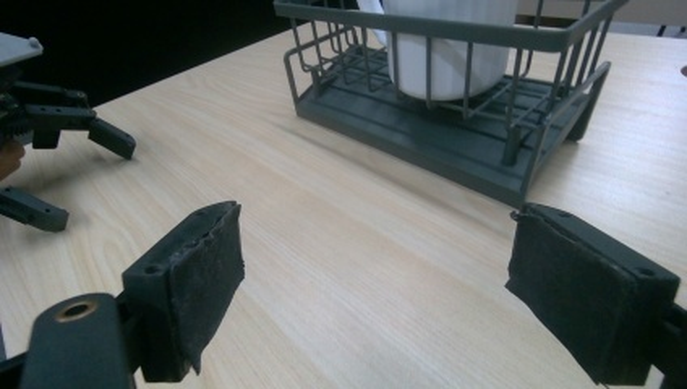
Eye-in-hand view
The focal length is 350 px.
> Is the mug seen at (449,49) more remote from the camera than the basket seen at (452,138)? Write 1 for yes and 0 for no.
0
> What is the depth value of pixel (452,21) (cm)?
18.6
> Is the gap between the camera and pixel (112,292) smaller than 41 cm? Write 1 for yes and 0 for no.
1
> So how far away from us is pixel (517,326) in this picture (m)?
0.164
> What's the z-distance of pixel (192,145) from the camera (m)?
0.341
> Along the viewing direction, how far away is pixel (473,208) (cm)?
22.6
